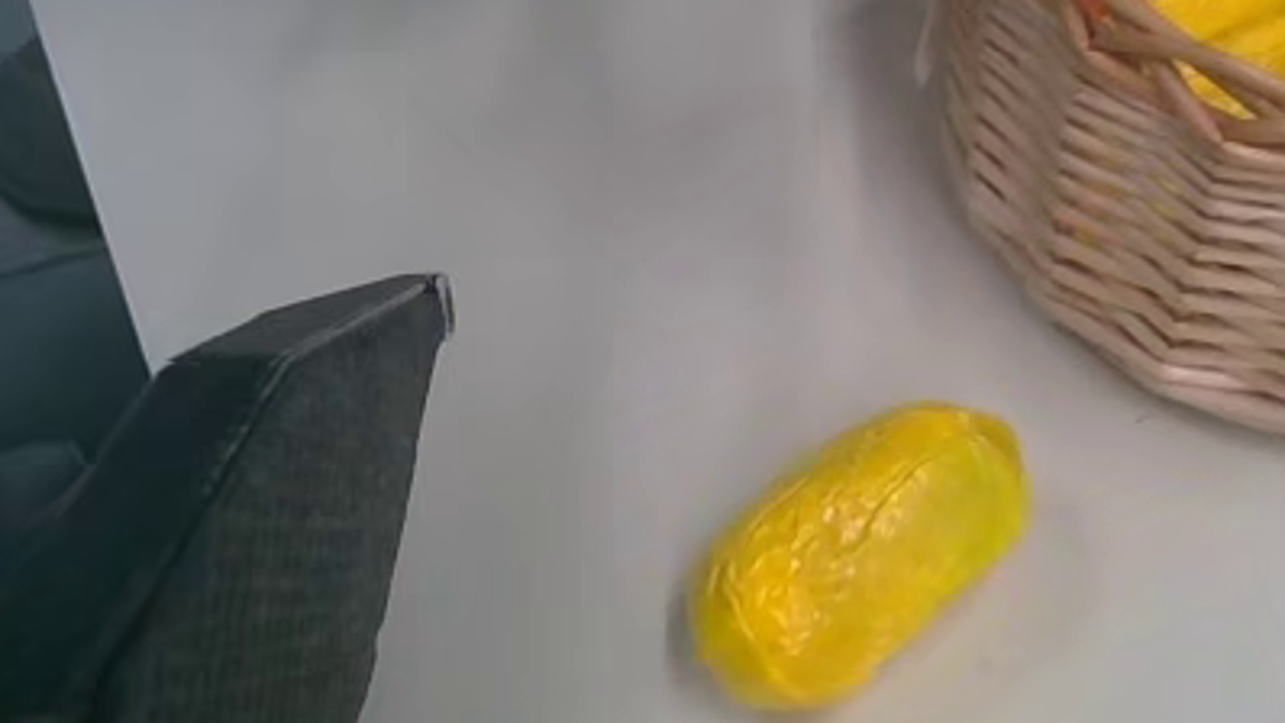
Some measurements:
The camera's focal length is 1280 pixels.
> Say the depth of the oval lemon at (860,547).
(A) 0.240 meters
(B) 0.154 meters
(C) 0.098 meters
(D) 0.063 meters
(A) 0.240 meters
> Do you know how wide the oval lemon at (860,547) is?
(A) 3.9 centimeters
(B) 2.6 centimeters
(A) 3.9 centimeters
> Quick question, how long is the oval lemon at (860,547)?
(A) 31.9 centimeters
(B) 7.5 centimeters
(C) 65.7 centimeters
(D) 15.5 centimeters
(B) 7.5 centimeters
